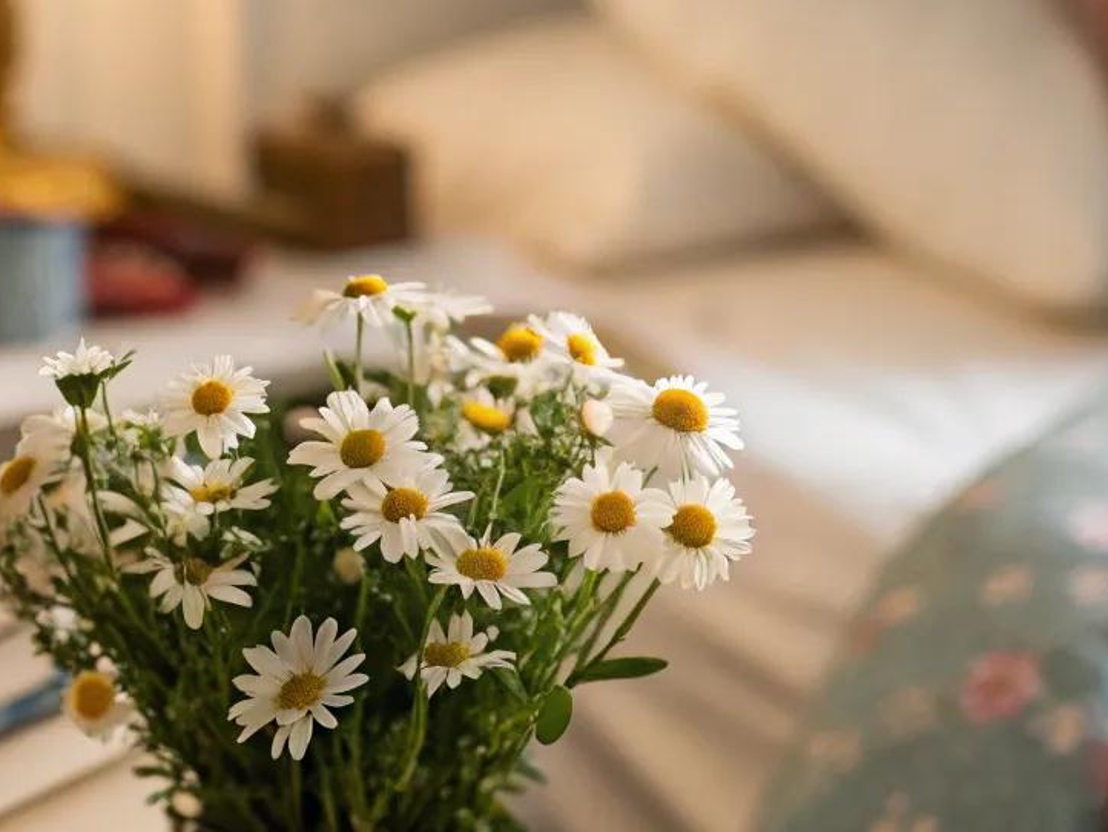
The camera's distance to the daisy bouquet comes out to 83.9 cm.
